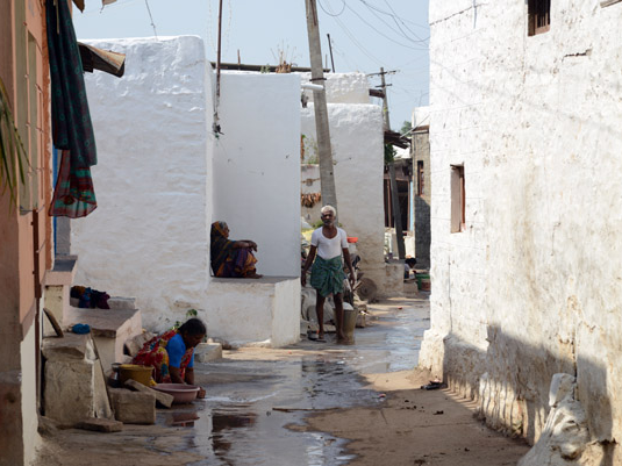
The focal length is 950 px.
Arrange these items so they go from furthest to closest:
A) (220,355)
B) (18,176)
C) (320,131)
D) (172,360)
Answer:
(320,131), (220,355), (172,360), (18,176)

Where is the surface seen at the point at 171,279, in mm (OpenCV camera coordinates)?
(-1906, 635, 12972)

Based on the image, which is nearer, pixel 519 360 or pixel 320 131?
pixel 519 360

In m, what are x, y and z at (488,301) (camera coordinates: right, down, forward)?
(1.48, 0.57, 7.86)

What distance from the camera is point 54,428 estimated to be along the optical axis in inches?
257

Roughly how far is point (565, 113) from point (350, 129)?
673 inches

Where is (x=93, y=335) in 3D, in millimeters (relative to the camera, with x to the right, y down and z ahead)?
(-1914, 901, 8362)

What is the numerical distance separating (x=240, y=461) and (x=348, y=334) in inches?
279

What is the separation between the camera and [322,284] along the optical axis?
1327cm

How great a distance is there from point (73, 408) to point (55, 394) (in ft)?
0.56

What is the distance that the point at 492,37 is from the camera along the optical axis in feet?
25.6

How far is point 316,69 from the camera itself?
17.8 m

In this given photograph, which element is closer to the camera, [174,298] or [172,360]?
[172,360]

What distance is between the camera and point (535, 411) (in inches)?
262

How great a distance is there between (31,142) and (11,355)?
1440 millimetres

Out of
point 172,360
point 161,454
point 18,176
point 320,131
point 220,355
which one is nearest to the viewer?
point 18,176

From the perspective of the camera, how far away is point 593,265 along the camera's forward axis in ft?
18.5

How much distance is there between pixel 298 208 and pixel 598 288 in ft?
31.8

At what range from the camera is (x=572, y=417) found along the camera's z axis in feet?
18.8

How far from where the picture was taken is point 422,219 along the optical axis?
35.2m

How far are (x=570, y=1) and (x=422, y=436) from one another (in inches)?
135

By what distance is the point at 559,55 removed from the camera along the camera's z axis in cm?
626

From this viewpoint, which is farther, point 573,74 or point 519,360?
point 519,360
